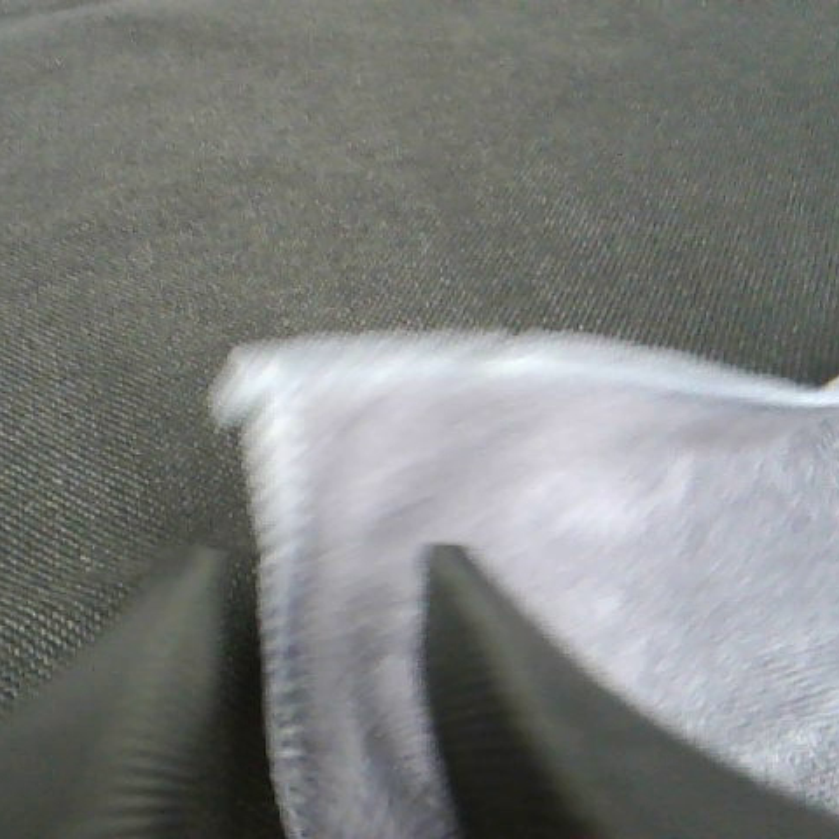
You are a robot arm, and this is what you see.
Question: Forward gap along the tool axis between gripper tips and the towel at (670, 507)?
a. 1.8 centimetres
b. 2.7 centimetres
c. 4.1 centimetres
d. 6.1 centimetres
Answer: d

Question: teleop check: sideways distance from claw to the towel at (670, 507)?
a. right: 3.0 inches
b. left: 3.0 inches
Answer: a

